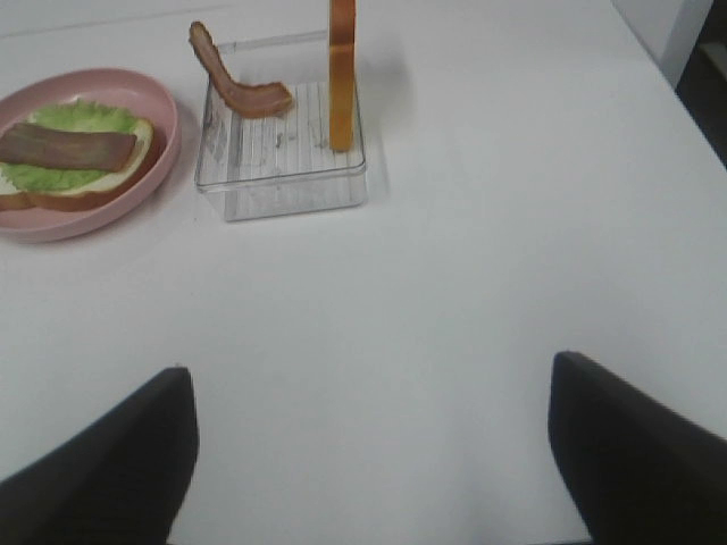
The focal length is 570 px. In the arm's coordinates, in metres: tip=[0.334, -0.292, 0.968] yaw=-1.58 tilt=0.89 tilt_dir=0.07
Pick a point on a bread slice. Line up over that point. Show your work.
Bread slice: pixel (92, 195)
Going straight down, the gripper lands at: (393, 514)
Gap right in the picture ≈ -0.240 m
Gap up in the picture ≈ 0.243 m
Picture right, in the arm's axes = (cos(yaw), sin(yaw)) = (cos(-1.58), sin(-1.58)) = (-0.009, -1.000)
Picture up, in the arm's axes = (-sin(yaw), cos(yaw)) = (1.000, -0.009)
Move = gap right × picture right + gap up × picture up = -0.240 × (-0.009, -1.000) + 0.243 × (1.000, -0.009) = (0.245, 0.238) m
Goal = tip + move = (0.334, -0.292) + (0.245, 0.238) = (0.579, -0.054) m
Distance to move = √(0.245² + 0.238²) = 0.342 m
Lined up before moving (within 0.02 m)? 0.342 ≥ 0.02, so no
